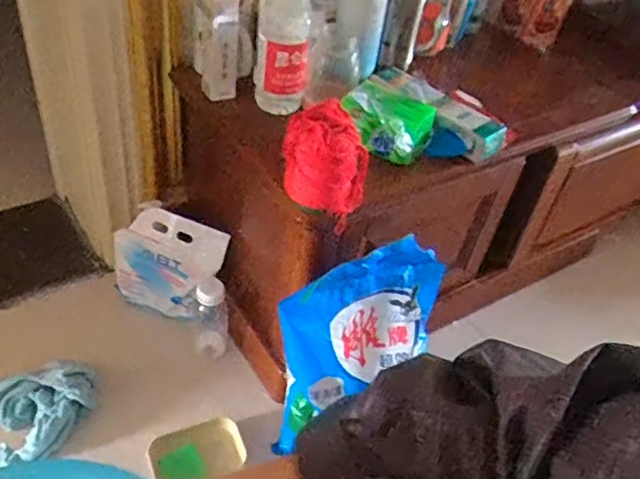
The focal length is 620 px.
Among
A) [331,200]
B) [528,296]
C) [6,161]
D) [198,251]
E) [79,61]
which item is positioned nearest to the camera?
[331,200]

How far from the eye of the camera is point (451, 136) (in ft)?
2.63

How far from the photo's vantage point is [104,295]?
40.50 inches

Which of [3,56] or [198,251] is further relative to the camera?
[3,56]

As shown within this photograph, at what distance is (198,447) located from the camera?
856 mm

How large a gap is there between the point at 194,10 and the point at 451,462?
74.0 centimetres

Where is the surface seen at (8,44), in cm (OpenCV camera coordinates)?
(-64.3, -40.3, 124.7)

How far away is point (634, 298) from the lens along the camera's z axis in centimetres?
137.2

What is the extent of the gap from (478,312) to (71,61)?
81.9 cm

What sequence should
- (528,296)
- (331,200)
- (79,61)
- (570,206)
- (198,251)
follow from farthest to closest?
(528,296) → (570,206) → (198,251) → (79,61) → (331,200)

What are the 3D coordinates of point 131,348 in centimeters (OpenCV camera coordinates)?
(-32.2, 18.7, 104.0)

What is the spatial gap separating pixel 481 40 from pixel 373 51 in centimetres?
37.4

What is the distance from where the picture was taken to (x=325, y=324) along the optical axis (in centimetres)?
76.4

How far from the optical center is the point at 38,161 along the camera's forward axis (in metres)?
1.41

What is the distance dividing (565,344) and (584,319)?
0.218 ft

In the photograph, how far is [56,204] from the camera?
1.15m

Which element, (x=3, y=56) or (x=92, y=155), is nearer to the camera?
(x=92, y=155)

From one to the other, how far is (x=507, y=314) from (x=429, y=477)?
95.2 centimetres

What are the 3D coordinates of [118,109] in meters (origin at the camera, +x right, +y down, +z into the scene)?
(-0.306, -0.198, 0.923)

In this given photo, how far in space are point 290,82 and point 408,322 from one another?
0.36 m

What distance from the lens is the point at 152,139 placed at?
3.182 ft

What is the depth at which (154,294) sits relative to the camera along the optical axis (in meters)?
1.02

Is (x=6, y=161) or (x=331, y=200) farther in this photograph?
(x=6, y=161)
